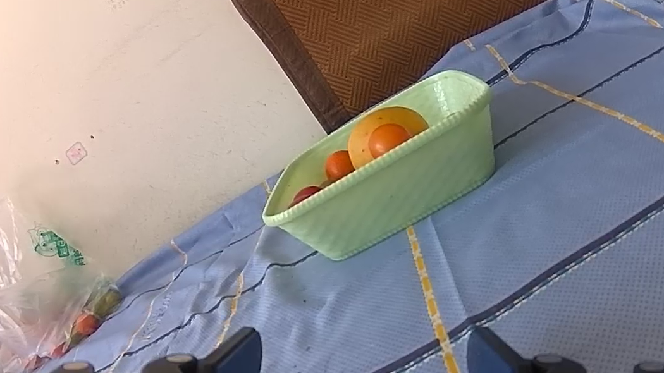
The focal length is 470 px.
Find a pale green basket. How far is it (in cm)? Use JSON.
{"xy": [448, 160], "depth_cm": 28.0}
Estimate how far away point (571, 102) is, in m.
0.324
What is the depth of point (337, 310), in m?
0.268
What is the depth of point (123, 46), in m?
0.524
